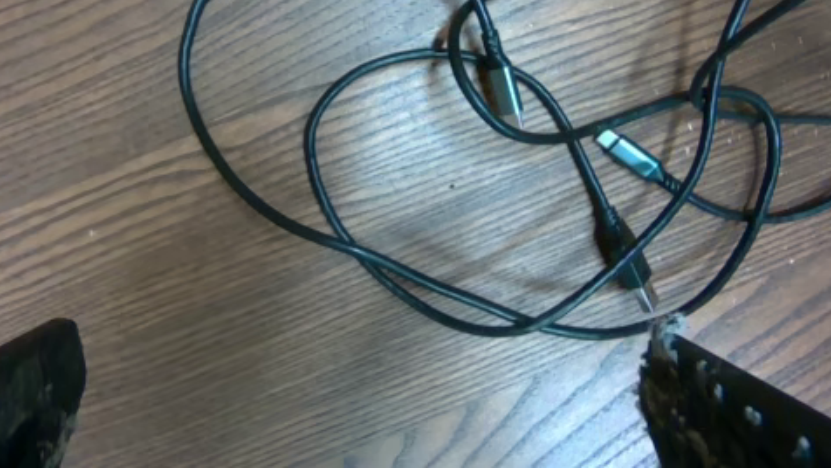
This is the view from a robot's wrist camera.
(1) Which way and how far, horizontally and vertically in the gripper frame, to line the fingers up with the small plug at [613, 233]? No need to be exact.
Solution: 106mm right, then 68mm down
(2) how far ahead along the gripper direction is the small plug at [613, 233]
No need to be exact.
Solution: Approx. 138mm
